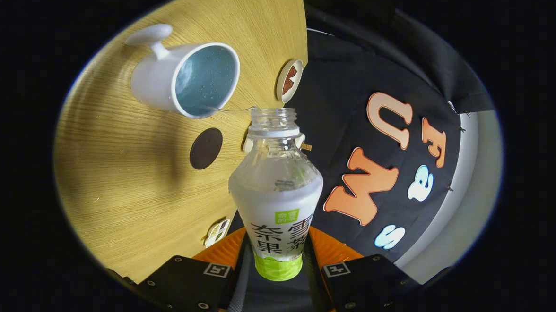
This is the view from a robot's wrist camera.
What's the distance from my viewpoint to the dark coaster at column 205, row 148 in cm? No need to be exact. Tell me briefly.
Estimated at 28 cm.
How far is the bottle at column 276, row 194 to the dark coaster at column 205, row 148 in cm? No need to be exact. Tell me briefly.
It comes to 26 cm.
Of the cup at column 179, row 79 and the bottle at column 276, row 194, which one is farther from the camera? Tell me briefly.
That's the cup.
Does the surface at column 303, row 114 or the surface at column 269, row 100 sit farther from the camera? Tell me briefly.
The surface at column 303, row 114 is further away.
